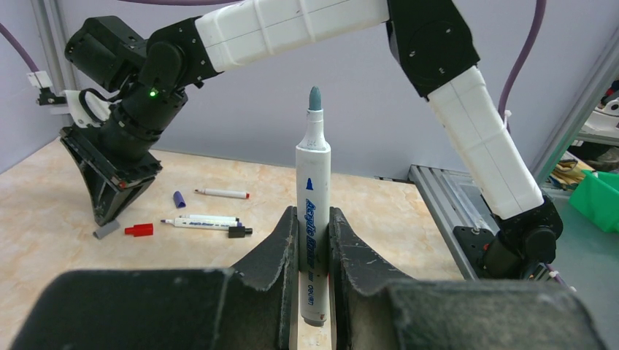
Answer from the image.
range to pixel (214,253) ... 41.8 centimeters
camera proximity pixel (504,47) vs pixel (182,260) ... Pixel (182,260)
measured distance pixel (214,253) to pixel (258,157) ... 32.8 centimeters
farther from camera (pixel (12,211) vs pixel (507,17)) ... Pixel (507,17)
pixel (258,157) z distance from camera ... 71.3 centimeters
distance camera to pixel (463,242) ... 51.4 centimeters
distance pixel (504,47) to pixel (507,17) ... 5.4 centimeters
